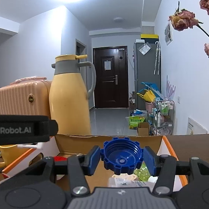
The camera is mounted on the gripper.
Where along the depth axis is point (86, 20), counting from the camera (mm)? 3453
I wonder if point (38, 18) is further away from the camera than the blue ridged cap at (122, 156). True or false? true
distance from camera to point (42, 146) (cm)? 34.7
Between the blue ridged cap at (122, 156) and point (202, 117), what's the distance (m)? 1.171
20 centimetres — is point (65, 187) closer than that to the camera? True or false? false
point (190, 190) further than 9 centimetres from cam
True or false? false
